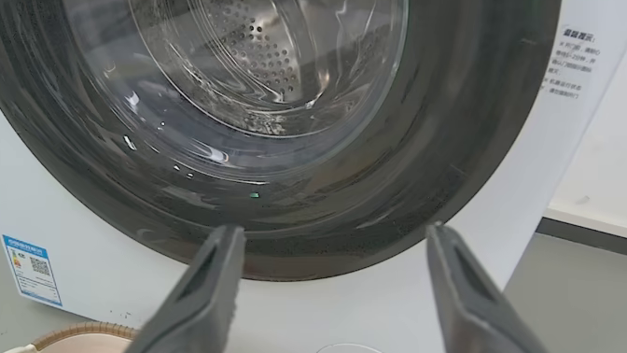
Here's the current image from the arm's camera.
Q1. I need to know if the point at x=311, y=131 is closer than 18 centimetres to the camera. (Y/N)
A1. N

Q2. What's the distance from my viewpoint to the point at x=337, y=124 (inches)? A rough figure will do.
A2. I'd estimate 17 inches.

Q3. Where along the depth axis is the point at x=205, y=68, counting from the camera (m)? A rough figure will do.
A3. Depth: 0.47 metres.

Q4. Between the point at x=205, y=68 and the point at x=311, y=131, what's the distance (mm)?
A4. Somewhere around 124 millimetres.

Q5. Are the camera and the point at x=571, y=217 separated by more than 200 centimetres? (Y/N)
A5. N

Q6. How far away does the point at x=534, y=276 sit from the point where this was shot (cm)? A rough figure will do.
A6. That's 91 centimetres.

